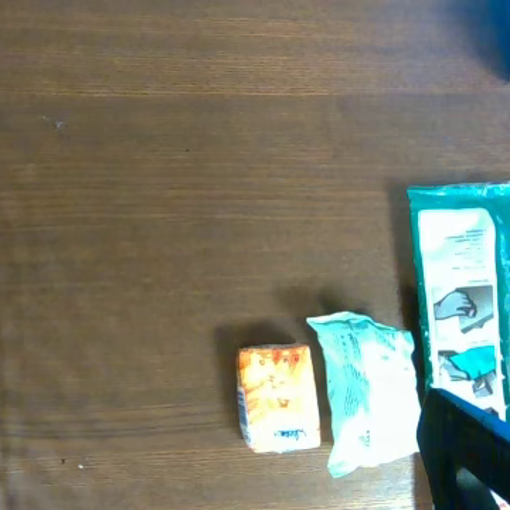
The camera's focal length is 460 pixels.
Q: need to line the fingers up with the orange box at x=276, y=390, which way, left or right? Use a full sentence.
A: To center on the orange box at x=276, y=390, the arm must translate right.
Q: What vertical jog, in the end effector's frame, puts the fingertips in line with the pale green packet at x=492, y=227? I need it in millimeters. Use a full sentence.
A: The gripper's vertical error to the pale green packet at x=492, y=227, expressed in its own frame, is 67mm down.
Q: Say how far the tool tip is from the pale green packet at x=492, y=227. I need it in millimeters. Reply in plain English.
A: Straight-line range from the fingertips to the pale green packet at x=492, y=227: 361mm.
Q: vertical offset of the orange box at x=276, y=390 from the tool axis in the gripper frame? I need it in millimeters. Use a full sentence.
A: The up/down offset of the orange box at x=276, y=390 from the tool axis, in the tool frame, is 163mm down.
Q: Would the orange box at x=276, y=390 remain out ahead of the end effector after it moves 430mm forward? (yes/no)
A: no
